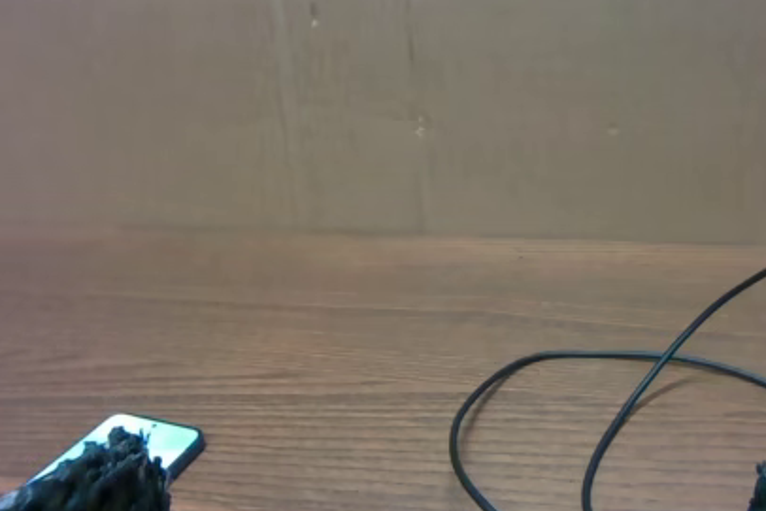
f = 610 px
Does the phone at (174, 440) appear on the left or right relative to the tool tip? Left
So how far away from us is the phone at (174, 440) in this picture? Report lengths in inches. 15 inches
